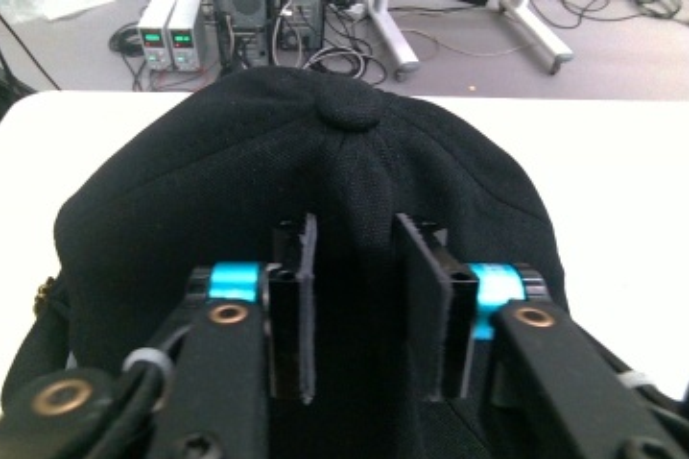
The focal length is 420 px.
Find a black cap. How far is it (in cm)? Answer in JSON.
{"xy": [290, 143], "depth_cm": 10.1}
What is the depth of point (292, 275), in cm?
7.4
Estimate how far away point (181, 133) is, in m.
0.118
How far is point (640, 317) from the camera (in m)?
0.197
